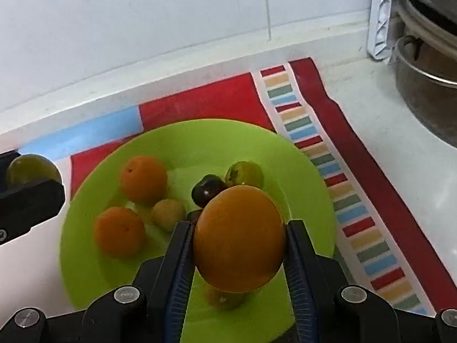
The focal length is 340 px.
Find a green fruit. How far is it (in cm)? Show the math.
Position in the image: (241, 173)
Edge pixels: (226, 172), (263, 175)
Size in the image = √((263 - 226)² + (175 - 172)²) = 37 px
True size ≈ 2.9 cm
Depth = focal length × true size / size in the image = 340 × 2.9 / 37 = 26.6 cm
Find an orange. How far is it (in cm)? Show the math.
Position in the image: (238, 231)
Edge pixels: (193, 238), (285, 238)
Size in the image = 285 - 193 = 92 px
True size ≈ 3.1 cm
Depth = focal length × true size / size in the image = 340 × 3.1 / 92 = 11.5 cm
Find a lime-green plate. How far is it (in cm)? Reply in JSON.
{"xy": [192, 149], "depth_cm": 31.5}
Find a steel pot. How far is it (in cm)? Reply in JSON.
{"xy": [456, 86], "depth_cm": 22.4}
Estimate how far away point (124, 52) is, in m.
0.33
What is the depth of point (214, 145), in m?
0.31
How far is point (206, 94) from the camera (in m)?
0.36
